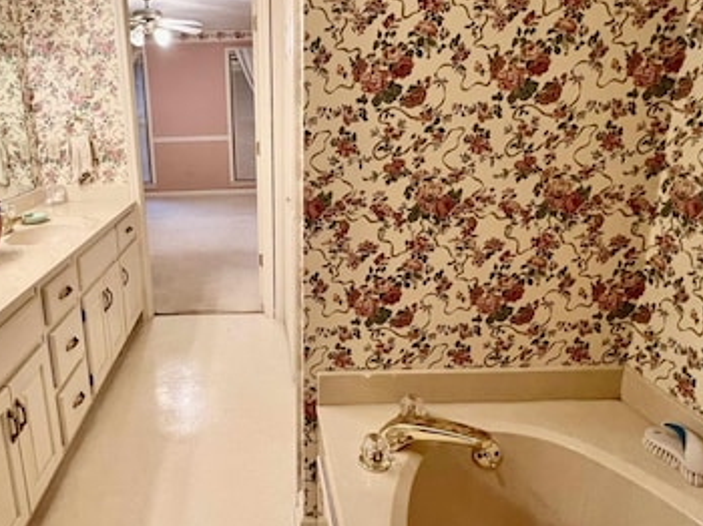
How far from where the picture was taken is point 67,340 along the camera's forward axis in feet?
5.56

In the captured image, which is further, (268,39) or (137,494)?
(268,39)

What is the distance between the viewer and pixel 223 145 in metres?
7.12

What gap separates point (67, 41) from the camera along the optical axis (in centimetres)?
247

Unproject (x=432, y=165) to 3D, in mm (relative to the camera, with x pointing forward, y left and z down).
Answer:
(1260, -174, -237)

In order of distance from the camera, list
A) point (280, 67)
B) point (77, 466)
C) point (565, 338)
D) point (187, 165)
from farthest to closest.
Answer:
point (187, 165), point (280, 67), point (77, 466), point (565, 338)

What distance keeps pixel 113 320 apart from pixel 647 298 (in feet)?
6.85

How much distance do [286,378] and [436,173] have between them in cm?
156

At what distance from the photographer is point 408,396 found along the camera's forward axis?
55.6 inches

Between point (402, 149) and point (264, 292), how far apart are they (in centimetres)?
217

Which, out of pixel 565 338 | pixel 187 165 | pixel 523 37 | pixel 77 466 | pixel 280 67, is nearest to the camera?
pixel 523 37

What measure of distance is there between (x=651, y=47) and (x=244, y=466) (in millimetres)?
1772

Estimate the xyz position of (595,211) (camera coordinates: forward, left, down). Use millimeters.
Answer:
(1366, -567, -130)

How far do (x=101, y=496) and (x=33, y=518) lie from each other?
22 cm

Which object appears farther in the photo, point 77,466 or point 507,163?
point 77,466

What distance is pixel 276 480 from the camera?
72.5 inches

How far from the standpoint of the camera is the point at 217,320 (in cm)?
314

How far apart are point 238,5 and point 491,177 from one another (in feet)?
15.4

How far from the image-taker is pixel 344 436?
4.24 ft

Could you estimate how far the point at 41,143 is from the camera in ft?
8.48

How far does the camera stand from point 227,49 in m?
6.71

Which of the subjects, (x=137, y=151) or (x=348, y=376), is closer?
(x=348, y=376)

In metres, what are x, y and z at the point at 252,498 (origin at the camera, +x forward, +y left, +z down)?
(1.75, 0.37, 0.82)
